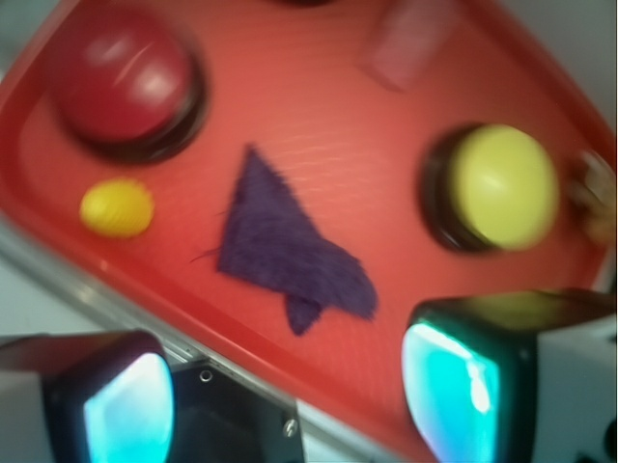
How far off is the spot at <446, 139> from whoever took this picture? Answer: 227 mm
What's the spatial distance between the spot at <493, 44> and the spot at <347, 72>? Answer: 126 mm
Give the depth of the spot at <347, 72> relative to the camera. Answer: 215 mm
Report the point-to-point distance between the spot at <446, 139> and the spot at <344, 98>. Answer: 81 mm
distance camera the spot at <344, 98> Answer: 216 mm
